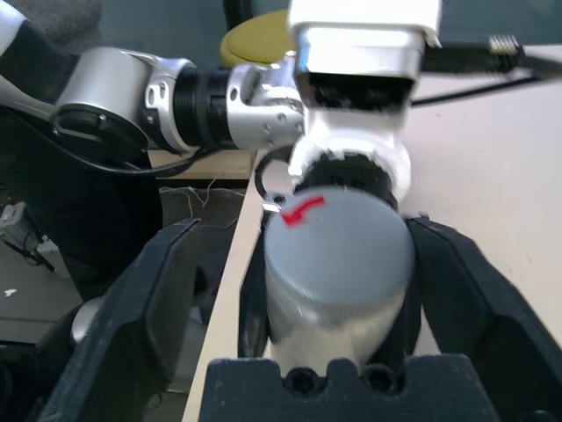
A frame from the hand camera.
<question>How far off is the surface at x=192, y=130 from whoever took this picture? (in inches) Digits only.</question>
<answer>9.6</answer>
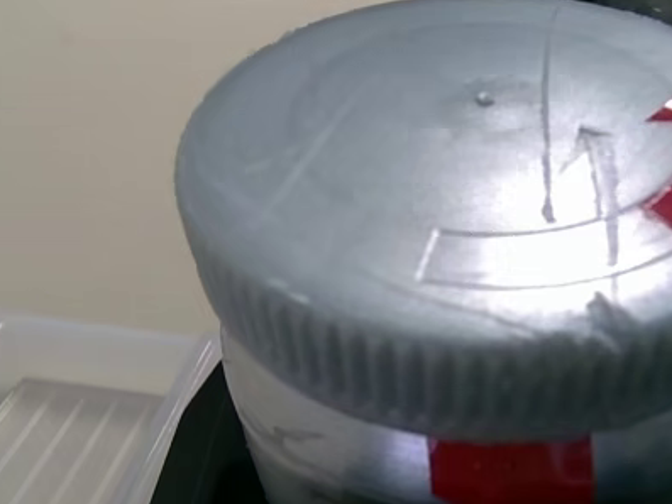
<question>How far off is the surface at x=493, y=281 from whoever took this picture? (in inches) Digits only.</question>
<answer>2.0</answer>
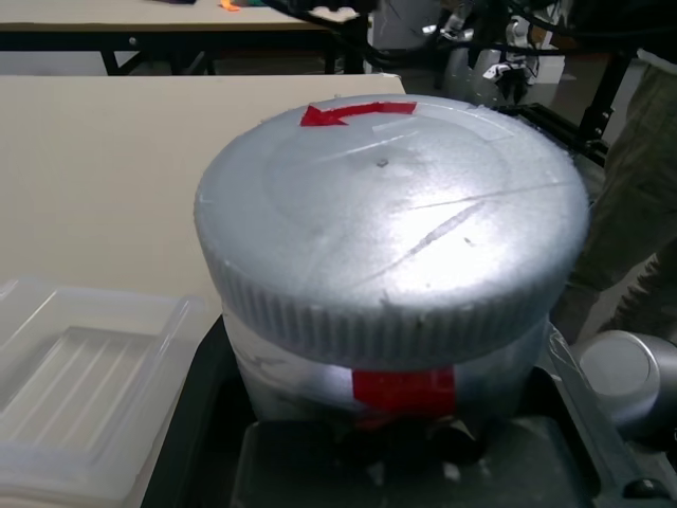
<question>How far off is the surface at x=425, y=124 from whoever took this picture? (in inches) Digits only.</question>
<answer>3.1</answer>
